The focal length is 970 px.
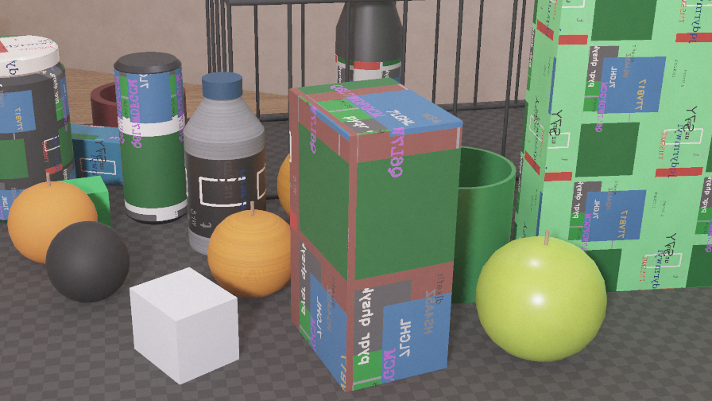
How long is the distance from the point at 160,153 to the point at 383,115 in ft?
0.927

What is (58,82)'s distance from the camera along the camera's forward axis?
30.75 inches

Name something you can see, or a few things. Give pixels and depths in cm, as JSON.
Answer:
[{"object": "block", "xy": [184, 324], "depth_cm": 57.9}, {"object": "can", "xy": [152, 136], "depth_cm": 76.8}, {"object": "bottle", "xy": [222, 157], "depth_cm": 71.8}, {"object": "ball", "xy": [87, 262], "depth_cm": 65.0}]

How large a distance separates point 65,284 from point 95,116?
34.0cm

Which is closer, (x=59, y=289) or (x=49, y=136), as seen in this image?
(x=59, y=289)

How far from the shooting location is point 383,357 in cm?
58.8

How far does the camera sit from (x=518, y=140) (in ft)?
3.311

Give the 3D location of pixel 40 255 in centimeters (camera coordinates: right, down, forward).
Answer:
(-23.1, 4.0, 70.9)

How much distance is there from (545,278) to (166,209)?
0.345 m

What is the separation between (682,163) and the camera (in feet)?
2.215

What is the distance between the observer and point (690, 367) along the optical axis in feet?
2.033

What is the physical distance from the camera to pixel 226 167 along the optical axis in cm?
72.2

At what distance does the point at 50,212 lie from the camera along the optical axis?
70.2 centimetres

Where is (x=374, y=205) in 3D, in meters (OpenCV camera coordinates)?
(0.010, 0.003, 0.544)

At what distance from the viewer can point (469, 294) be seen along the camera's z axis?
688 millimetres

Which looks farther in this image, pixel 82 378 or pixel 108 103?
pixel 108 103

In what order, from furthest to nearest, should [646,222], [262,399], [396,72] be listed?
[396,72] → [646,222] → [262,399]

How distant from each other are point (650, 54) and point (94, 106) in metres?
0.551
